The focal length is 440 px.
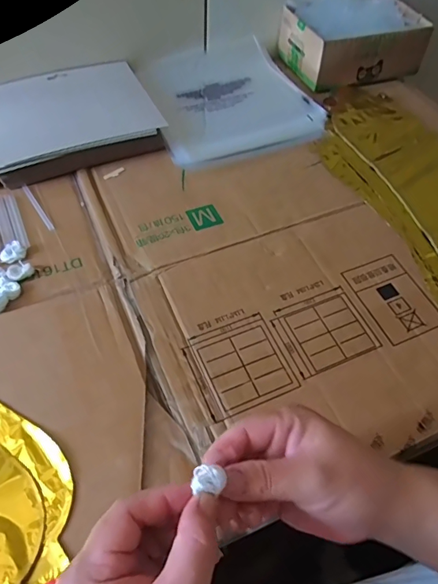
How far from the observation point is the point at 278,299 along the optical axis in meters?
0.434

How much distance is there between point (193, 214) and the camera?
497 millimetres

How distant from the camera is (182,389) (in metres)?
0.379

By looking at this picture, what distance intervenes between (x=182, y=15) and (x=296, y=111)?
0.703 ft

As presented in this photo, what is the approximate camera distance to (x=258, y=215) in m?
0.493

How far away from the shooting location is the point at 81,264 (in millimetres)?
453

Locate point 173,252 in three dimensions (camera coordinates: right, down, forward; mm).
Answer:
(-48, -41, 461)

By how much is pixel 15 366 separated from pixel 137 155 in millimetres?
299

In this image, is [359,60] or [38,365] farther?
[359,60]

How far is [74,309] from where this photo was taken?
417 mm

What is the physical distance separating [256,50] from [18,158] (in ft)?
1.303

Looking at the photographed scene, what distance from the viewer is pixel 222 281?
0.441 meters

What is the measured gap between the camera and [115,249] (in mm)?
464

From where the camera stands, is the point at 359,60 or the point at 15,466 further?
the point at 359,60

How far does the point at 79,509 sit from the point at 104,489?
2.1 centimetres

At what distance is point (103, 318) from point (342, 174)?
1.105 feet

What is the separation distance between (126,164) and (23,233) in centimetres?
15.2

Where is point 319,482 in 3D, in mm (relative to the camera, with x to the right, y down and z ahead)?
(56, 106, 248)

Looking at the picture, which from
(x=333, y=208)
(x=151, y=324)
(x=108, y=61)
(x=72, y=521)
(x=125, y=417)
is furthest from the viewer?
(x=108, y=61)

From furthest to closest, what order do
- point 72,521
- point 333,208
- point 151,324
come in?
point 333,208 → point 151,324 → point 72,521

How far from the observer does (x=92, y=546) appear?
21.1cm

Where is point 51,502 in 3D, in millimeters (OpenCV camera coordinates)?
(-121, 152, 320)

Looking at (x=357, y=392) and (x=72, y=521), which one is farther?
(x=357, y=392)
